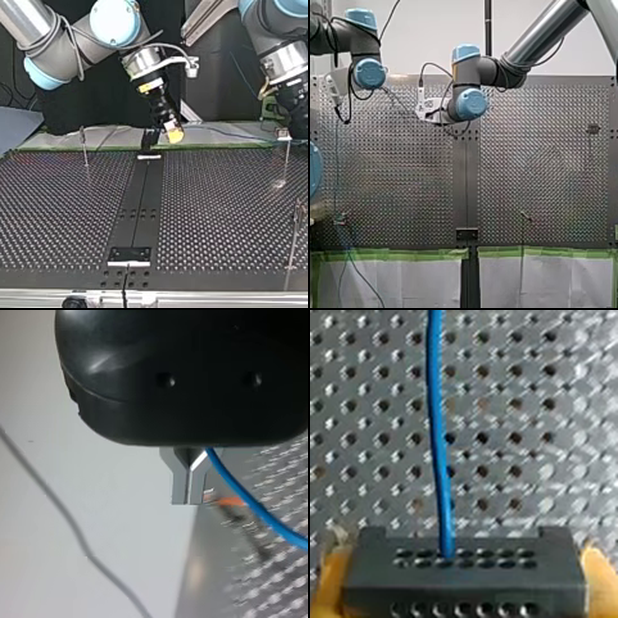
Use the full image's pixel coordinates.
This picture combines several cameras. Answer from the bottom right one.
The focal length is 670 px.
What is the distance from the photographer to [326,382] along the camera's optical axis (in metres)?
0.40

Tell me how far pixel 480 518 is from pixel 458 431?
0.178 ft

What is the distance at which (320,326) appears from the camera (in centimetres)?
40.3

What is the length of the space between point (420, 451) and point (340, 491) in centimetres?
5.5

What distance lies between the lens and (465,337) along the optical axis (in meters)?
0.40

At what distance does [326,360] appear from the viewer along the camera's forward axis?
1.331 feet

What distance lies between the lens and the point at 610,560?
0.40 metres

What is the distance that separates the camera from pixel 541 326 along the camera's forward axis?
0.40 metres

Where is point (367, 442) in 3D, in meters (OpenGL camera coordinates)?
(-0.059, 0.013, -0.404)

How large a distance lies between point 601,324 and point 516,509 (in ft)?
0.40

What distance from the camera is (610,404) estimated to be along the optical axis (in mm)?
404

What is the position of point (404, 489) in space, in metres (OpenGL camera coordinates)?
(-0.036, -0.016, -0.405)

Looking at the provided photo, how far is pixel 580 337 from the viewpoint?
15.90 inches

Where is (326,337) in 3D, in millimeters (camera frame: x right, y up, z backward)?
(-82, 76, -403)

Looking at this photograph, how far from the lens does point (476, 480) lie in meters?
0.40

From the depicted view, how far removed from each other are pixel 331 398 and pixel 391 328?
55 millimetres

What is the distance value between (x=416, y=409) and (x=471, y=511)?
7.1cm

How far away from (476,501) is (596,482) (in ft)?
0.24
